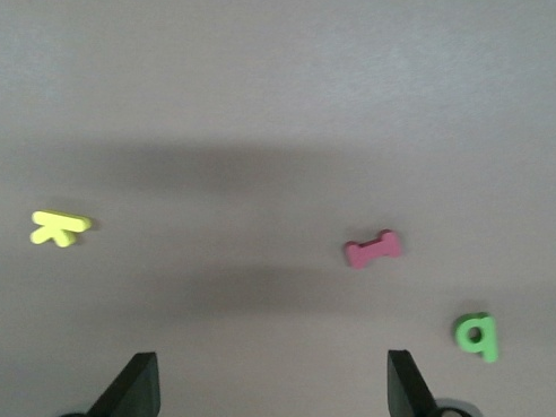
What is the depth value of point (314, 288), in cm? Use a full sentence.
The estimated depth of point (314, 288) from the camera is 28.2 centimeters.
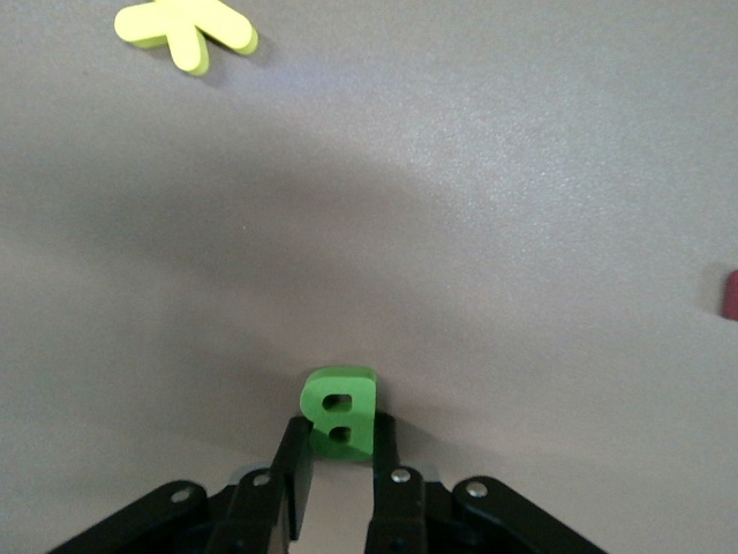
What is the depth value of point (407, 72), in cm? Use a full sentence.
The estimated depth of point (407, 72) from the camera is 13.0 centimeters.
